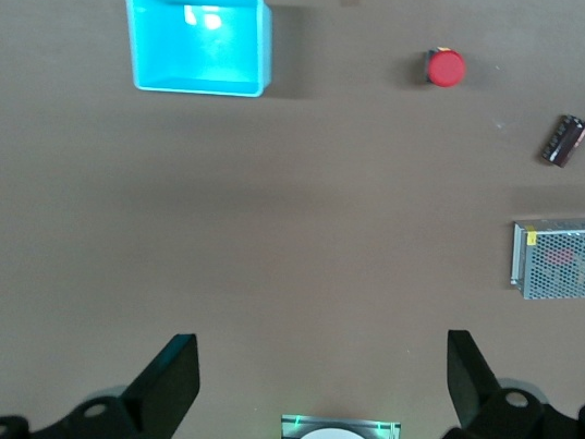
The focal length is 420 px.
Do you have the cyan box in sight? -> Yep.
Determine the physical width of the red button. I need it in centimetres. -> 4.2
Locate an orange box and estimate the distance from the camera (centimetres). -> Not in this picture.
